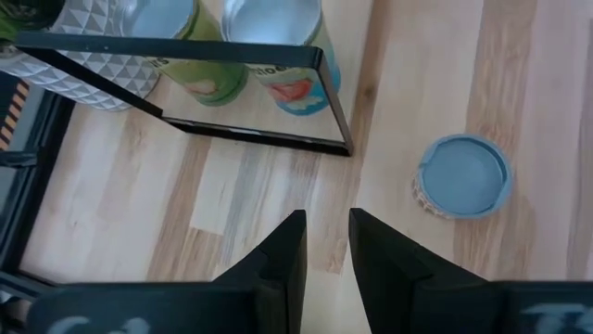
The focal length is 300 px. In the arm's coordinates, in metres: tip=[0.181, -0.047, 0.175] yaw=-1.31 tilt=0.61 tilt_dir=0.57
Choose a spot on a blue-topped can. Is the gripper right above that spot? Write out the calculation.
Blue-topped can: at (462, 174)
Where the gripper would land: (353, 233)
Offset right in the picture ~ 0.089 m
Offset up in the picture ~ 0.042 m
Picture right, in the arm's axes = (cos(yaw), sin(yaw)) = (cos(-1.31), sin(-1.31)) = (0.258, -0.966)
Picture up, in the arm's axes = (-sin(yaw), cos(yaw)) = (0.966, 0.258)
Move = offset right * picture right + offset up * picture up = 0.089 * (0.258, -0.966) + 0.042 * (0.966, 0.258) = (0.064, -0.075) m
New position = tip + move = (0.181, -0.047) + (0.064, -0.075) = (0.245, -0.122) m
Length of the move = sqrt(0.064**2 + (-0.075)**2) = 0.099 m
Lined up (within 0.02 m)? 0.099 >= 0.02, so no
